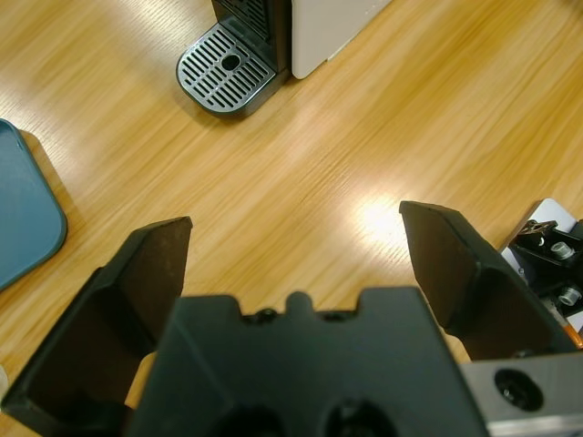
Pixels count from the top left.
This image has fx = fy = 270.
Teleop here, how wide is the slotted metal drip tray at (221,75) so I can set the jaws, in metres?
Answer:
0.082 metres
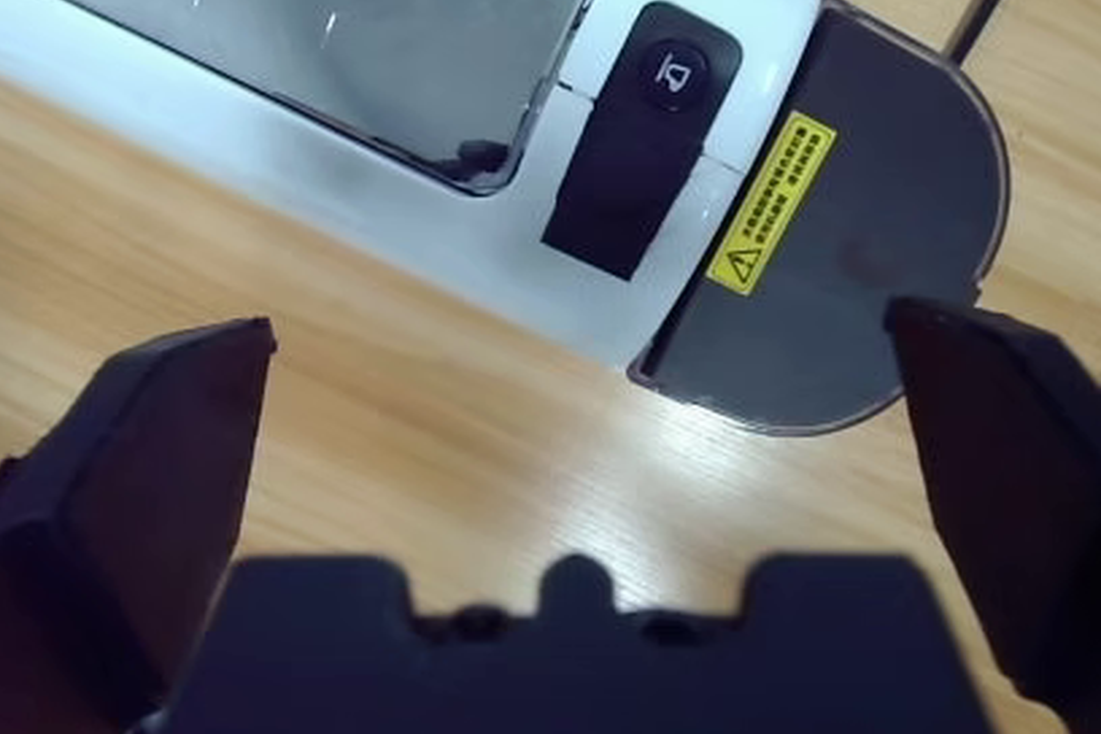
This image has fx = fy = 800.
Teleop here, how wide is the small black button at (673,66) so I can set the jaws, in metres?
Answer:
0.012 metres
